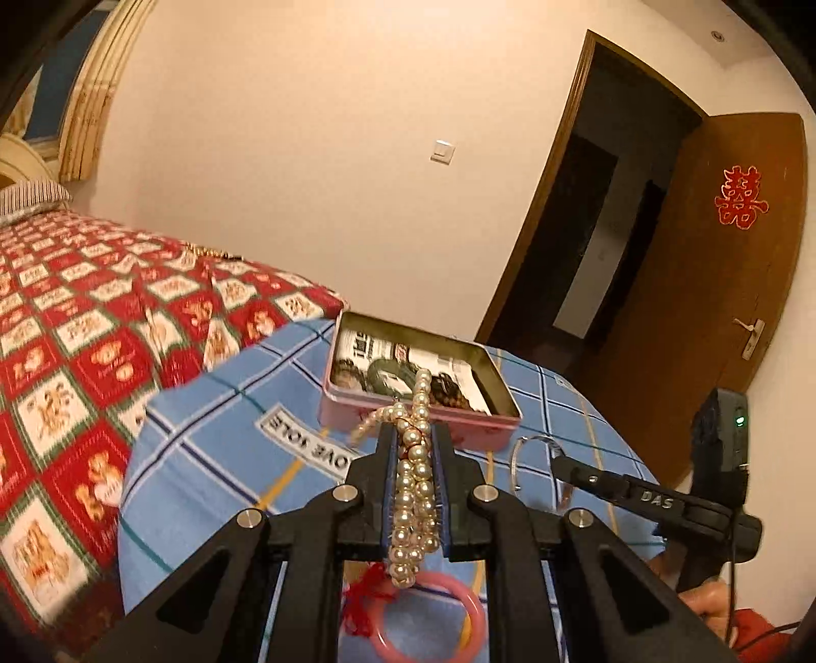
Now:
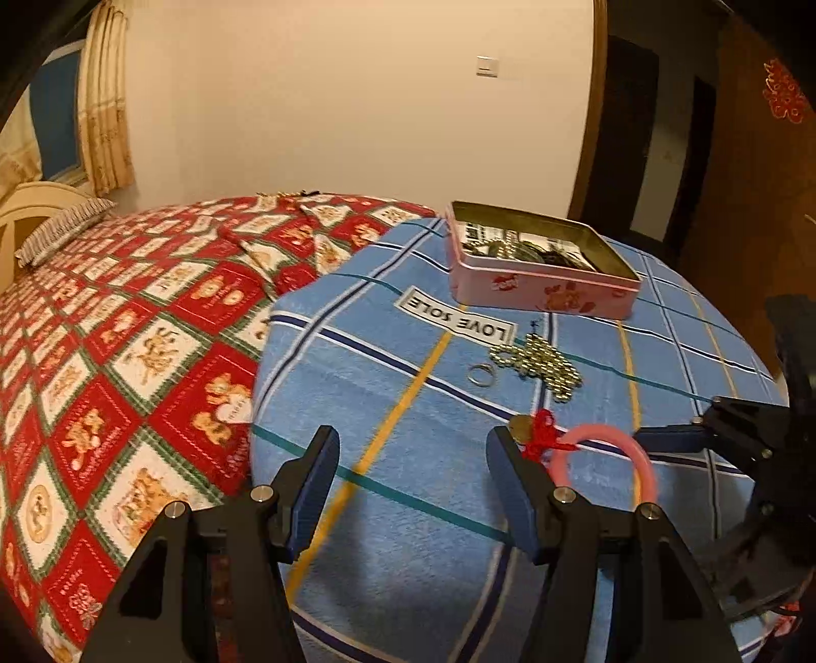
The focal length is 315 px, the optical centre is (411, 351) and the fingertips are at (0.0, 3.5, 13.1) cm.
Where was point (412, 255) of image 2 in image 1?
[290, 365]
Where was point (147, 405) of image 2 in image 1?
[40, 462]
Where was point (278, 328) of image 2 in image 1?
[148, 427]
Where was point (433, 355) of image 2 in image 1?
[277, 485]
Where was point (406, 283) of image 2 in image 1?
[273, 399]
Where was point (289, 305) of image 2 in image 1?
[162, 405]
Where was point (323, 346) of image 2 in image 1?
[180, 459]
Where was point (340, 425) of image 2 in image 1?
[182, 538]
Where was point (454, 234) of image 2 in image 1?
[333, 352]
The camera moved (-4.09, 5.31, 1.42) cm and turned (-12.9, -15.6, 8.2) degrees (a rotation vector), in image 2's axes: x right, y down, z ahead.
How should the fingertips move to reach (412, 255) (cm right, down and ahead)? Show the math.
Match in image 1: (290, 365)
Lens distortion: too large to triangulate
Depth ≈ 31.3 cm
Right of the camera ≈ 0.2 cm
Down from the camera ≈ -9.9 cm
Offset = (right, down, depth) − fingertips = (0.2, -9.9, 31.3) − (0.0, 3.5, 13.1) = (0.2, -13.4, 18.2) cm
If I closed now, would that point be between the fingertips? no
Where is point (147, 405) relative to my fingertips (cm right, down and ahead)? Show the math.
Match in image 1: (40, 462)
Lens distortion: too large to triangulate
Depth ≈ 17.0 cm
Right of the camera ≈ -19.7 cm
Down from the camera ≈ 4.1 cm
Offset = (right, down, depth) − fingertips = (-19.7, 4.1, 17.0) − (0.0, 3.5, 13.1) = (-19.7, 0.6, 3.9) cm
If I closed now, would that point be between the fingertips? no
